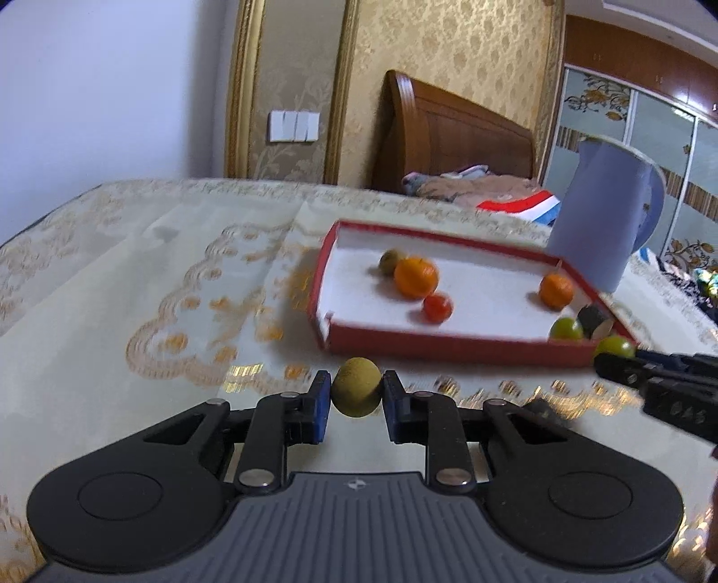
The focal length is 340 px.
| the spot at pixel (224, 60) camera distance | 27.3 in |
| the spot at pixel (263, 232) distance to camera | 16.7 in |
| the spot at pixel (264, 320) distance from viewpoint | 10.5 in |
